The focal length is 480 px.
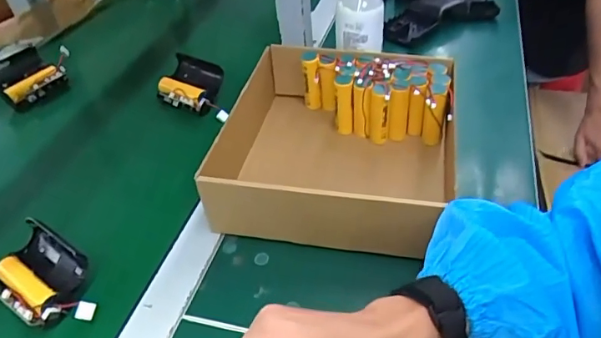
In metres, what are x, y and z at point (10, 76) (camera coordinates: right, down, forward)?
(-0.394, -0.128, 0.680)

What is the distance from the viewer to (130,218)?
94.8cm

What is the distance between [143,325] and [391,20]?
0.56 m

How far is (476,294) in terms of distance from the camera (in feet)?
1.03

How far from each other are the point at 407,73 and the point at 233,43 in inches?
26.82

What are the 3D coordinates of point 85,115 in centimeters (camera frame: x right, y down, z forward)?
(-41.0, -10.4, 94.7)

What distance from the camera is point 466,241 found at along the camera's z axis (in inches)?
13.05

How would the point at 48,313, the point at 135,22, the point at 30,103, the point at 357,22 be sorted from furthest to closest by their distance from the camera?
1. the point at 135,22
2. the point at 30,103
3. the point at 357,22
4. the point at 48,313

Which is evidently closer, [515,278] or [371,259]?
[515,278]

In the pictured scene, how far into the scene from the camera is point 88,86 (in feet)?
3.01

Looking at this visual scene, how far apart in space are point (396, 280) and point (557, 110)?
0.91 metres

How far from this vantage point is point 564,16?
0.85 m

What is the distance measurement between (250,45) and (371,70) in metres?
0.65

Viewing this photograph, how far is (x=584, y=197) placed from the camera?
0.34 m

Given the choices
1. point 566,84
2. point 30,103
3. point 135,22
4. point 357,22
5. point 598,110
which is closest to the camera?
point 357,22

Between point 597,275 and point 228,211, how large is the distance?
0.30 meters

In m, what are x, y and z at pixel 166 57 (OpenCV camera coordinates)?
(-0.301, -0.254, 1.098)

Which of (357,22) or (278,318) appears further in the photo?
(357,22)

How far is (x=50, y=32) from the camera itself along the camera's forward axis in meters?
0.81

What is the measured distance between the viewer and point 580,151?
91.4 centimetres

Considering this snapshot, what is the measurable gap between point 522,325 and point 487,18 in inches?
23.82

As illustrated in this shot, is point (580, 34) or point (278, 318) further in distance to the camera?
point (580, 34)

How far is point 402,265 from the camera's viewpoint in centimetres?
43.1
